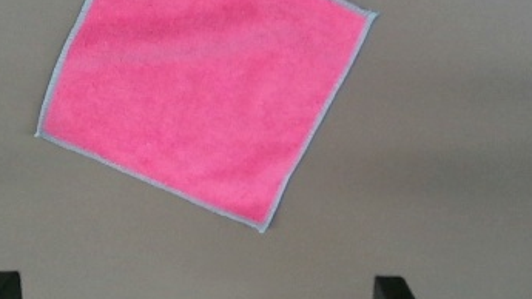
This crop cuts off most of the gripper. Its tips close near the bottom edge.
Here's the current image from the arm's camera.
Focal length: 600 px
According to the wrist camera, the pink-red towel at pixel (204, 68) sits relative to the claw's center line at 17mm up.
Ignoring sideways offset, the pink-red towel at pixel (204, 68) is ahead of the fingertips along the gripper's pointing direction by 387mm.
